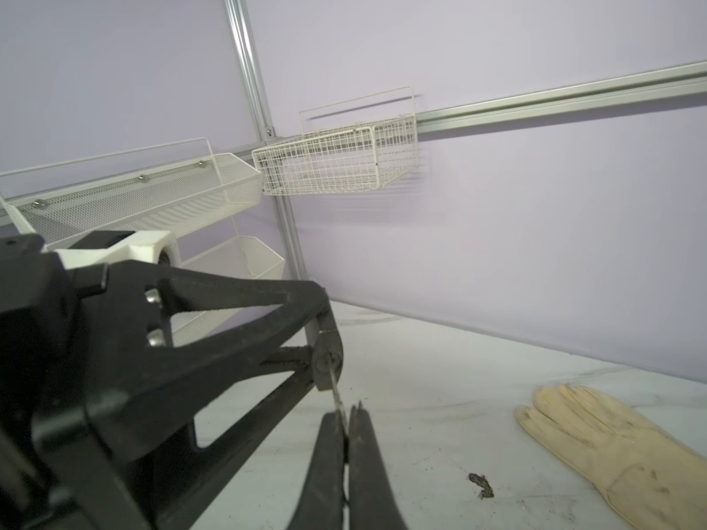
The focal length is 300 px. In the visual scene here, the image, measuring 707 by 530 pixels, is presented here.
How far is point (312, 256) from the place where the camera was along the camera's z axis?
0.832 metres

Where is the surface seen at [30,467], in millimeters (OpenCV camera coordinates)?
(-71, 42, 64)

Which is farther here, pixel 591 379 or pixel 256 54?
pixel 256 54

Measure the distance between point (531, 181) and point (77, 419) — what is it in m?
0.557

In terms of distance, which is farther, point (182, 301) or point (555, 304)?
point (555, 304)

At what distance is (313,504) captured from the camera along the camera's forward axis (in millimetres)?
63

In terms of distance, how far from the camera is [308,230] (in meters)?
0.801

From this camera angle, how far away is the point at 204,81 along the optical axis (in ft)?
1.945

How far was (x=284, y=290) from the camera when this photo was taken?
123mm

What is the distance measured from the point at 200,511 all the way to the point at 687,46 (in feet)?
1.861

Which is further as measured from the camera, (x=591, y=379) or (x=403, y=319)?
(x=403, y=319)

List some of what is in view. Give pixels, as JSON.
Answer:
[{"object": "thin metal key", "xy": [335, 394]}]

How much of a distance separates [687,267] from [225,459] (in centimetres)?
59.6

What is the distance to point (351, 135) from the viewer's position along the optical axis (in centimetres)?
58.7

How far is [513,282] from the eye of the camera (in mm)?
559

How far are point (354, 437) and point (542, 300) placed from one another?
57.3cm

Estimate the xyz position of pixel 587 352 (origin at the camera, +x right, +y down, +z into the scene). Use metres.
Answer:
(0.405, 0.141, 0.539)

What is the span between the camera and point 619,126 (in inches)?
15.69
